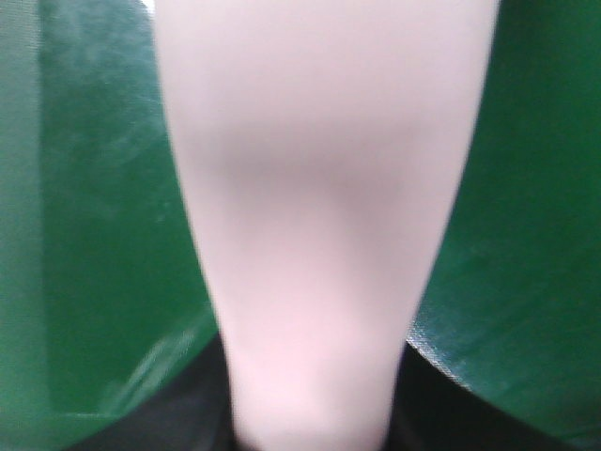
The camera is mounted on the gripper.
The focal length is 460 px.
Operator: Checking: how far is pixel 58,101 from my camera right now (centimetres)? Roughly is fine.
Robot: 19
Operator: Say whether pixel 62,378 sits closer to the lens than pixel 346,426 does. Write 1 for yes and 0 for no.
Robot: 0
Operator: how far pixel 58,101 from pixel 62,378
In centimetres, please. Roughly is fine.
Robot: 14
Operator: distance from camera to pixel 531,285 (centimetres)? Roughly is fine.
Robot: 20
